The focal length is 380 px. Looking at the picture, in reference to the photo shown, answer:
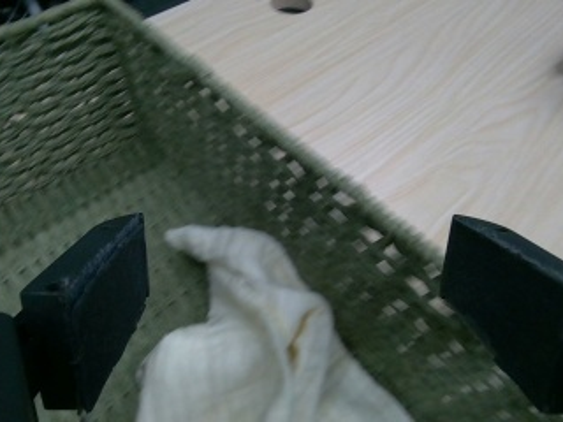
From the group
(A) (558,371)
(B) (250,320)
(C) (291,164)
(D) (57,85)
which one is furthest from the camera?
(D) (57,85)

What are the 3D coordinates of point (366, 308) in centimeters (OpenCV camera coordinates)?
(3.9, 4.5, 17.9)

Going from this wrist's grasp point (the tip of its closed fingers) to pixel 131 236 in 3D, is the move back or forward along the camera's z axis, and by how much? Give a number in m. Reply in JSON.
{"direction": "back", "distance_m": 0.029}

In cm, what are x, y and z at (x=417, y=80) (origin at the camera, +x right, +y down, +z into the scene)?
(13.1, -12.6, 37.4)

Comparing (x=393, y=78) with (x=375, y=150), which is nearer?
(x=375, y=150)

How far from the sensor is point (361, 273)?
0.547 feet

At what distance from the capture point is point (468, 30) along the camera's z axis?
1.403 feet

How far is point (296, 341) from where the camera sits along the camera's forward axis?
7.07 inches

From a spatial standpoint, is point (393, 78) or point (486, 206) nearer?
point (486, 206)

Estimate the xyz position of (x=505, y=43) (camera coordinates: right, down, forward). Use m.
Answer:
(0.238, -0.179, 0.415)

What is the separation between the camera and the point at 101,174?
28.9 centimetres

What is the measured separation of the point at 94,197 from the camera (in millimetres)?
279

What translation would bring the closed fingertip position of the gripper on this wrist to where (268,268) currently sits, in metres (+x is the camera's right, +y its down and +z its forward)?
(-0.011, 0.023, 0.090)

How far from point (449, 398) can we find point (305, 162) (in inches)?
4.70

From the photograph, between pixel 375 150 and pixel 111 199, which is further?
pixel 375 150

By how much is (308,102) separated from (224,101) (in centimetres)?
19.0

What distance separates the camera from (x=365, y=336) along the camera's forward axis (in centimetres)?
19.5

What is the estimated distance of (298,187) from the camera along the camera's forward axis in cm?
16.9

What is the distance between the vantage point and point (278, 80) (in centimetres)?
36.5

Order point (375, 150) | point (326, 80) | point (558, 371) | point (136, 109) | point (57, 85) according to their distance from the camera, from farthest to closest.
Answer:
point (326, 80) → point (375, 150) → point (136, 109) → point (57, 85) → point (558, 371)

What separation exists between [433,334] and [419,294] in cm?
2.0

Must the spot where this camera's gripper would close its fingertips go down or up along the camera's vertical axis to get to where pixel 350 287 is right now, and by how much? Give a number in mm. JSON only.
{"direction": "down", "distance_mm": 28}

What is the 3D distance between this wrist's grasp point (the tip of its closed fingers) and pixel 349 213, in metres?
0.045

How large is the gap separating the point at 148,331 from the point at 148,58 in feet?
0.525

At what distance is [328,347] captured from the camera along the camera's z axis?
0.186 metres

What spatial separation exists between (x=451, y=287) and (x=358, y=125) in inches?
10.16

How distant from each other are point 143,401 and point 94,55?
0.207 m
